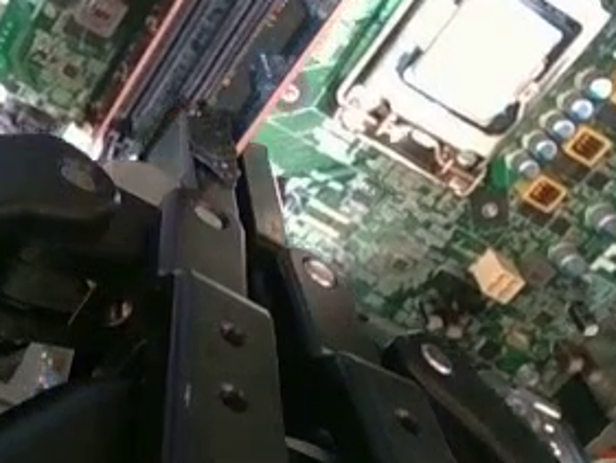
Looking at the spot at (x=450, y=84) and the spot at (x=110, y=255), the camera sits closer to the spot at (x=110, y=255).
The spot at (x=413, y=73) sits twenty-five centimetres from the camera.
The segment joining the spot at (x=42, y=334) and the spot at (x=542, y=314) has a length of twenty-three centimetres.
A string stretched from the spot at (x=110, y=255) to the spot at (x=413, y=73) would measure fifteen centimetres.
